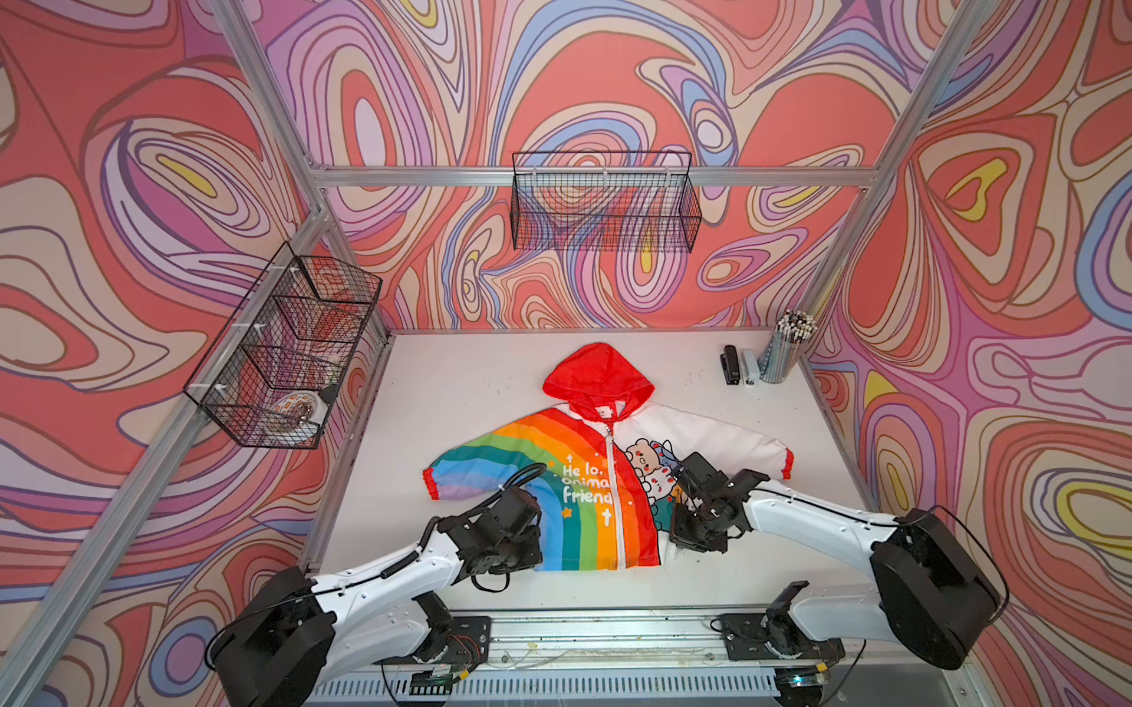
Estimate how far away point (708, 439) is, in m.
0.994
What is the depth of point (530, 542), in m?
0.754
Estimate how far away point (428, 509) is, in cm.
91.3
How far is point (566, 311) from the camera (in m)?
1.222
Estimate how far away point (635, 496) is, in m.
0.900
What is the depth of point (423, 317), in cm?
122.7
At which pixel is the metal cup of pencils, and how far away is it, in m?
(777, 356), 1.047 m
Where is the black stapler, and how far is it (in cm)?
(729, 359), 111.4 cm
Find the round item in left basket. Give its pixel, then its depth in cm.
(299, 412), 72.0 cm
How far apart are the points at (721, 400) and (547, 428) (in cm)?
44.9
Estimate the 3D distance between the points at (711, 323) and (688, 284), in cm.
16.5
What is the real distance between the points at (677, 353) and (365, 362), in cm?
85.2
